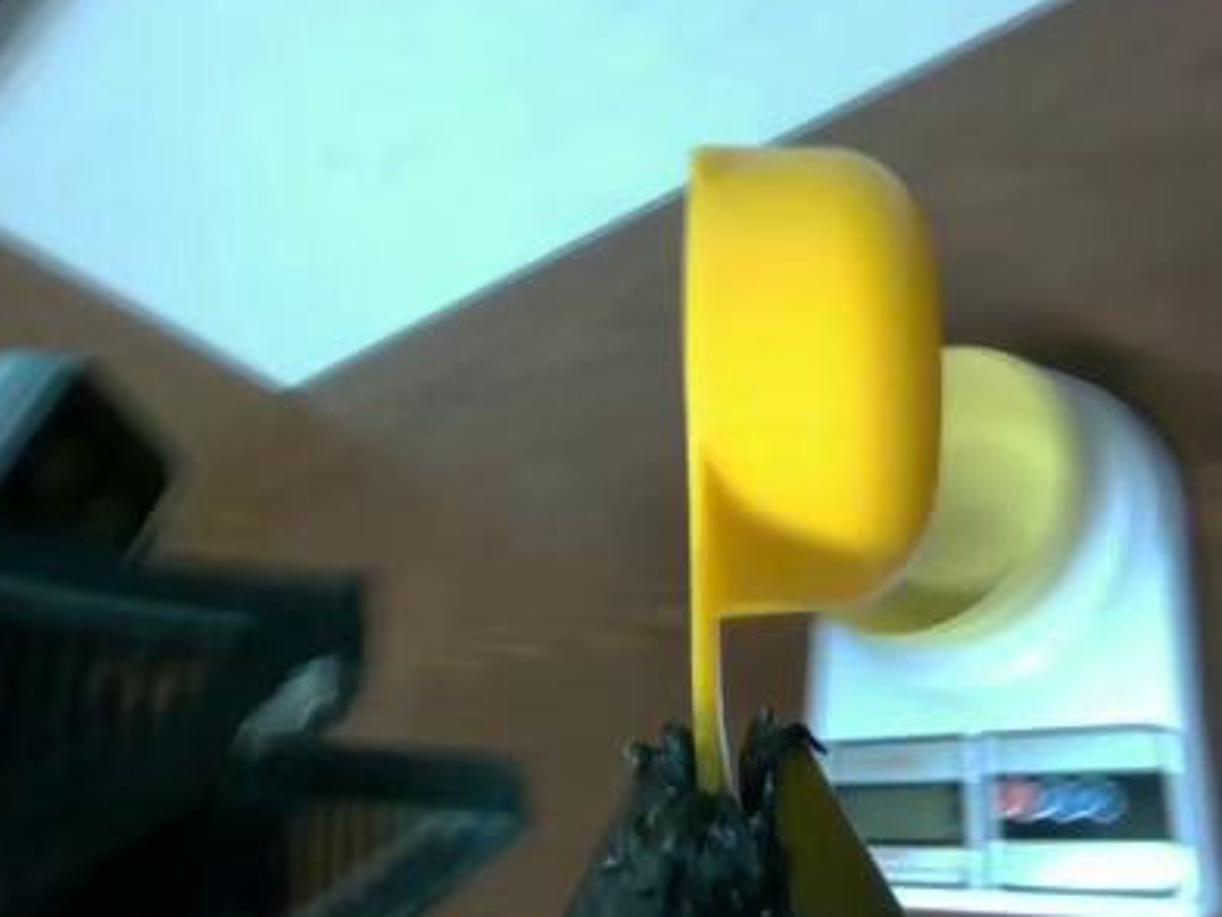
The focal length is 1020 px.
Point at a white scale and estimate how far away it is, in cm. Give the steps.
Location: (1014, 765)
Endpoints: (813, 685), (1194, 644)
Apparent span = √((1194 - 813)² + (685 - 644)²) = 383 px
True span ≈ 15.2 cm
Depth = focal length × true span / apparent span = 1020 × 15.2 / 383 = 40.5 cm
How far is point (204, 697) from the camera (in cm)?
13.2
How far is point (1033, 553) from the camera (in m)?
0.336
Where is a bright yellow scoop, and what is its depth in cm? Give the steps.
Location: (815, 332)
Endpoints: (690, 469), (937, 464)
Apparent span = √((937 - 690)² + (469 - 464)²) = 247 px
True span ≈ 2.6 cm
Depth = focal length × true span / apparent span = 1020 × 2.6 / 247 = 10.7 cm
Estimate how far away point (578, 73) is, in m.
0.656
